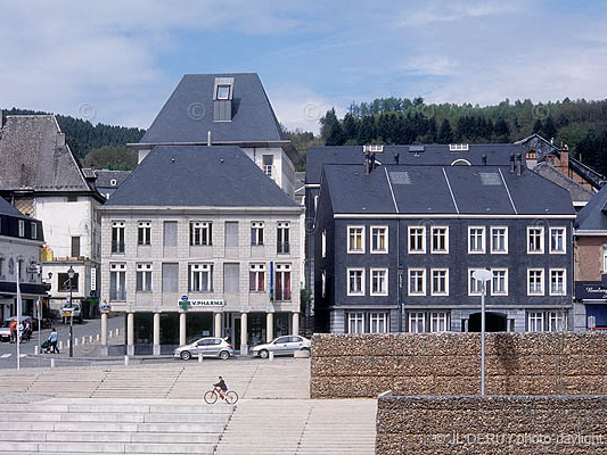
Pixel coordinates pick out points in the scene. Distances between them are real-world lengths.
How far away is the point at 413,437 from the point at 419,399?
113cm

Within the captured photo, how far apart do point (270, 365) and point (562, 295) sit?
20.1 metres

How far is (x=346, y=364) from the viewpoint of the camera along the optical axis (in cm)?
4455

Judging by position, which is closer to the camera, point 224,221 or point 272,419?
point 272,419

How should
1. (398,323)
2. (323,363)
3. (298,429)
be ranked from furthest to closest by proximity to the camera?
(398,323)
(323,363)
(298,429)

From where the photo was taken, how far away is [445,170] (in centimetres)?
6444

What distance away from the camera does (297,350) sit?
2154 inches

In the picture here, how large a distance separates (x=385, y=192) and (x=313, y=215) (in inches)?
656

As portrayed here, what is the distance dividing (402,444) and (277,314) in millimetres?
30375

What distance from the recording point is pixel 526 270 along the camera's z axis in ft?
198

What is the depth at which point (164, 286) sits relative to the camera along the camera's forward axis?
59.7 metres

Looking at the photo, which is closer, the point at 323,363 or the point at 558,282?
the point at 323,363

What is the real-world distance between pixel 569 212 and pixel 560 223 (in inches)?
33.3

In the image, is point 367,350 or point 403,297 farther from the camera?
point 403,297

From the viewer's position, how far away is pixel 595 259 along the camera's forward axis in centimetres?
6119

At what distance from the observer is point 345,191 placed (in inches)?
2419

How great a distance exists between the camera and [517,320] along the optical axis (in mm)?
59727

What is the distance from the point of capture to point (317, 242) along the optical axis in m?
69.9

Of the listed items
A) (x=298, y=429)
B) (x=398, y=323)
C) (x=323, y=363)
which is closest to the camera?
(x=298, y=429)

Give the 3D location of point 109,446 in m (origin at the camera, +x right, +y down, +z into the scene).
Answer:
(-6.73, 7.62, 36.33)

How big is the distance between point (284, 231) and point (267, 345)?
25.9 feet

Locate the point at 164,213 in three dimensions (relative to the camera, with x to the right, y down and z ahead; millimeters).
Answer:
(-7991, -819, 60121)

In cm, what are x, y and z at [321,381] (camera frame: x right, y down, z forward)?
(77, 656, 4437)
